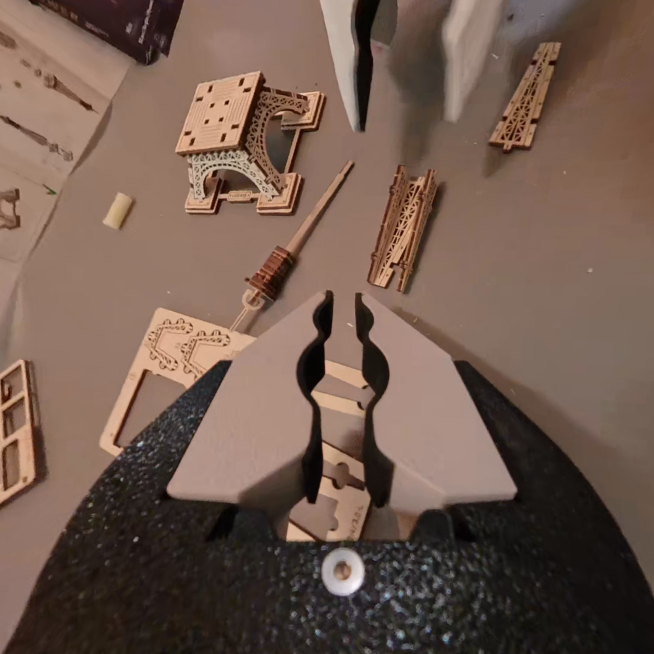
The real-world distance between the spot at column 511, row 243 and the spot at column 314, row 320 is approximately 10.4 centimetres.
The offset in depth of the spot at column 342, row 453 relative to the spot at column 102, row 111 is -15.2 centimetres.
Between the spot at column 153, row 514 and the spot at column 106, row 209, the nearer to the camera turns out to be the spot at column 153, row 514.
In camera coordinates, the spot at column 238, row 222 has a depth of 22.4 centimetres.
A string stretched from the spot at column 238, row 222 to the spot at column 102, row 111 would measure 19.8 centimetres.
